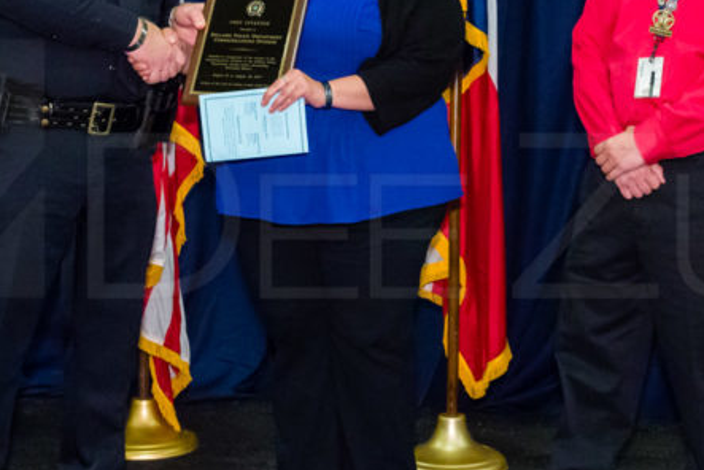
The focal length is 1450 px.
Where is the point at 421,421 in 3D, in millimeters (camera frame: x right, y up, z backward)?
(216, -572, -4496)

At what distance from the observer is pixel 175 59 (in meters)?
3.02

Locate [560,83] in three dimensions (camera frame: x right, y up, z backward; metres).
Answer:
(0.63, 0.46, -4.38)

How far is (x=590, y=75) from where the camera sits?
9.87 ft

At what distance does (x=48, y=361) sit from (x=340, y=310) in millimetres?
2058

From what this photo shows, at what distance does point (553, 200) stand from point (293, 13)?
1736 mm

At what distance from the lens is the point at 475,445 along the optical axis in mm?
3960

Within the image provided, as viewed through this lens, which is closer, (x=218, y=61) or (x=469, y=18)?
(x=218, y=61)

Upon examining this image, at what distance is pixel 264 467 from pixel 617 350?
129 cm

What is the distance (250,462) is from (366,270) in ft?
3.87

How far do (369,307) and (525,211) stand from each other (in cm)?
153

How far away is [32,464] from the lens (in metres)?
3.98

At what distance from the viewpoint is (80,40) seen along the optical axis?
9.56 feet

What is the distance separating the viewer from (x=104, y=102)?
3016 mm

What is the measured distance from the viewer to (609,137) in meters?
2.92

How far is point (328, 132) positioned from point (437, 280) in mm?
1013

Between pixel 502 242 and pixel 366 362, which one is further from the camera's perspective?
pixel 502 242

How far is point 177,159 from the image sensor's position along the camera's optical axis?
409 cm

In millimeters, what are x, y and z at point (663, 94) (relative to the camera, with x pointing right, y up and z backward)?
(614, 278, -2824)

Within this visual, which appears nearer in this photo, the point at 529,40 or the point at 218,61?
the point at 218,61

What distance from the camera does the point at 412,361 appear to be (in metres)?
3.16
